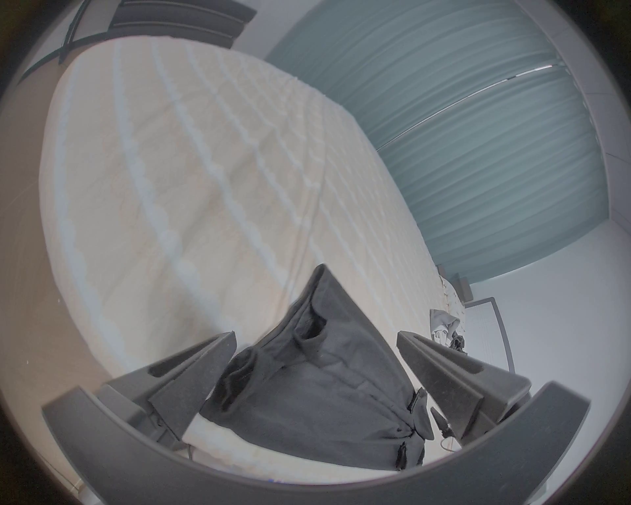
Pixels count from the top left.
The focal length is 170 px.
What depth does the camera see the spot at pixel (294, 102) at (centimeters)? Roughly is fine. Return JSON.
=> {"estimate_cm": 39}
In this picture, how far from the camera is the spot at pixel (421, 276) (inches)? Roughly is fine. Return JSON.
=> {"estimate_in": 28}
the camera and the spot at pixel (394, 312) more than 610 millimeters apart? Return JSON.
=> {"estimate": false}
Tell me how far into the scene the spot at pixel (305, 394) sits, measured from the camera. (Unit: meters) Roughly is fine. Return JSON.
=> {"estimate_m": 0.14}
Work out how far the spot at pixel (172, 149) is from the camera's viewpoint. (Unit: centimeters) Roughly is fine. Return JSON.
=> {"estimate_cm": 13}
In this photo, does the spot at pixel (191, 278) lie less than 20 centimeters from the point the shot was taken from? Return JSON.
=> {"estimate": true}
